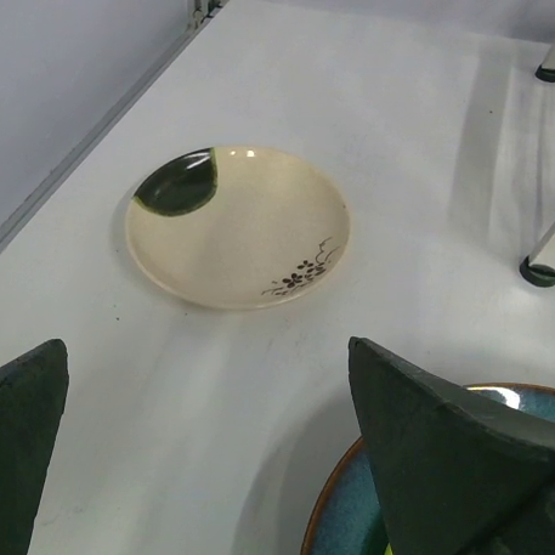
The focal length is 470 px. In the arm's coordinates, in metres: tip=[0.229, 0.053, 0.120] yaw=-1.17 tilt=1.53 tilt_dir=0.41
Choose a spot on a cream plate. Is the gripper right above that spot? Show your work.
Cream plate: at (238, 225)
Spot straight below the gripper: (217, 464)
Gap right in the picture ~ 0.017 m
Gap up in the picture ~ 0.165 m
Picture right, in the arm's axes = (cos(yaw), sin(yaw)) = (cos(-1.17), sin(-1.17)) = (0.390, -0.921)
Picture up, in the arm's axes = (-sin(yaw), cos(yaw)) = (0.921, 0.390)
Move = gap right * picture right + gap up * picture up = 0.017 * (0.390, -0.921) + 0.165 * (0.921, 0.390) = (0.159, 0.049) m
Goal = tip + move = (0.229, 0.053) + (0.159, 0.049) = (0.388, 0.102) m
Length of the move = sqrt(0.159**2 + 0.049**2) = 0.166 m
Lined up (within 0.02 m)? 0.166 >= 0.02, so no
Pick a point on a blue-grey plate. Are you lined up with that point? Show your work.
Blue-grey plate: at (344, 545)
Spot straight below the gripper: (217, 464)
Gap right in the picture ~ 0.052 m
Gap up in the picture ~ -0.043 m
Picture right, in the arm's axes = (cos(yaw), sin(yaw)) = (cos(-1.17), sin(-1.17)) = (0.390, -0.921)
Picture up, in the arm's axes = (-sin(yaw), cos(yaw)) = (0.921, 0.390)
Move = gap right * picture right + gap up * picture up = 0.052 * (0.390, -0.921) + (-0.043) * (0.921, 0.390) = (-0.019, -0.065) m
Goal = tip + move = (0.229, 0.053) + (-0.019, -0.065) = (0.210, -0.012) m
Length of the move = sqrt((-0.019)**2 + (-0.065)**2) = 0.068 m
Lined up (within 0.02 m)? 0.068 >= 0.02, so no
